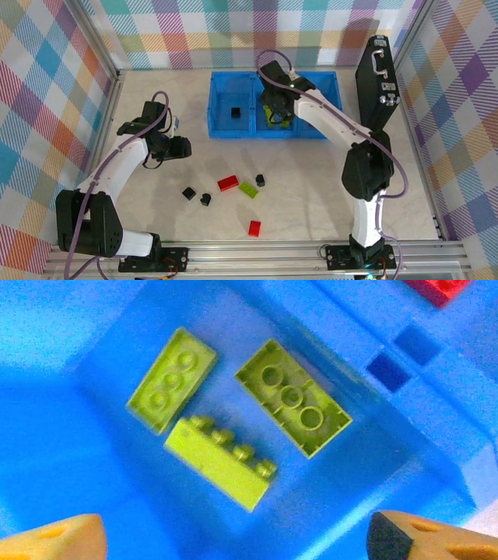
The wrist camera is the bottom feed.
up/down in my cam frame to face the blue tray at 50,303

up

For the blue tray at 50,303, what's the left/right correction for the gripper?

left by 4.2 inches

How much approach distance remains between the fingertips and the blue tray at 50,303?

5.4 inches

